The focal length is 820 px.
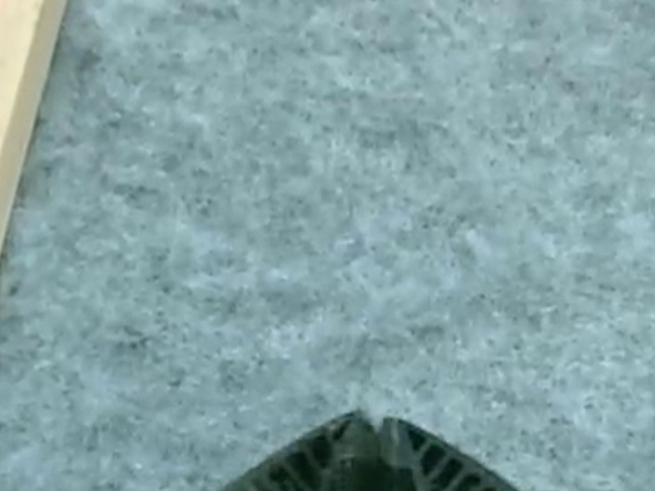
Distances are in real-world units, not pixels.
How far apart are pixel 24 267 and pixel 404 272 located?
71 mm

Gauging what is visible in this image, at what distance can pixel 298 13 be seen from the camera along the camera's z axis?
0.587 feet

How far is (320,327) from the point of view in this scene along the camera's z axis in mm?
154

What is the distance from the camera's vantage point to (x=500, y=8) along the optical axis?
0.579 feet

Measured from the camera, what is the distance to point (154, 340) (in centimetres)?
15.6

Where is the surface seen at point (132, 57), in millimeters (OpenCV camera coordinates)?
(-39, -38, 178)

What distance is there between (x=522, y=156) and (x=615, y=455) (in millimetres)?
61

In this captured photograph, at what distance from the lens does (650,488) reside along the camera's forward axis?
0.140 meters

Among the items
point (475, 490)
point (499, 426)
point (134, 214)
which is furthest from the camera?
point (134, 214)

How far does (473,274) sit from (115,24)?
0.300 ft

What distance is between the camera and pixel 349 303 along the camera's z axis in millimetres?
155

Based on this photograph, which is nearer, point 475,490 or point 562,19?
point 475,490

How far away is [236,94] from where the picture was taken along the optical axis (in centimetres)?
17.3

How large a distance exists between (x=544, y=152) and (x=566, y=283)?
0.028m

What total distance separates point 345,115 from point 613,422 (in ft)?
0.263

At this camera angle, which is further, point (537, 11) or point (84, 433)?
point (537, 11)

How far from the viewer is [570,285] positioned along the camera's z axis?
0.504 feet

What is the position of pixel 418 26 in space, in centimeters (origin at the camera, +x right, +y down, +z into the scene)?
(1.9, -4.6, 17.6)

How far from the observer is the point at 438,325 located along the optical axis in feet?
0.501

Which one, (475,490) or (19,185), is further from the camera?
(19,185)

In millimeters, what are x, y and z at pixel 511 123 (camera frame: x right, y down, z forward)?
(38, -25, 167)

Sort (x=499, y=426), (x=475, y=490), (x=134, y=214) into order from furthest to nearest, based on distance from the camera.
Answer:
(x=134, y=214), (x=499, y=426), (x=475, y=490)
